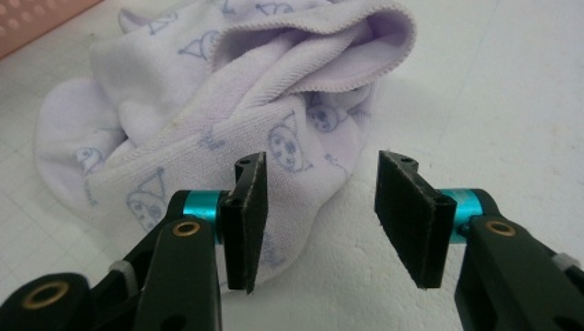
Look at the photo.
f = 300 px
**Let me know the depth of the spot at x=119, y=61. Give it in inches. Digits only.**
6.9

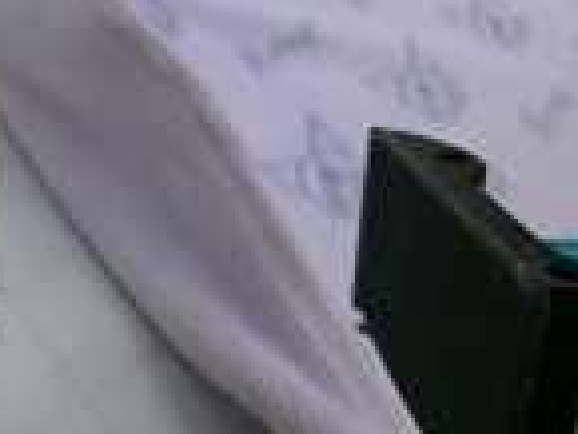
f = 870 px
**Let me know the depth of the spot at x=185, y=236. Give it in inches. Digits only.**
6.3

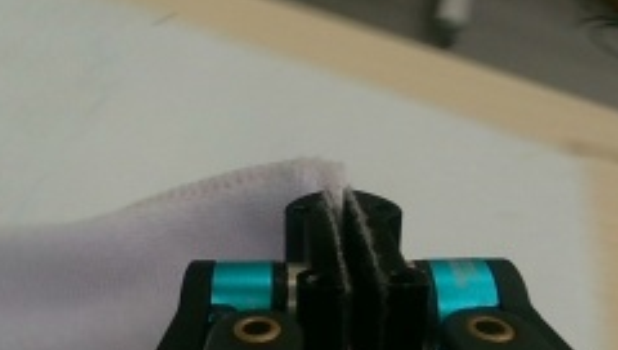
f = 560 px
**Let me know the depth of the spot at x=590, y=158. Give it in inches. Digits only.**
11.3

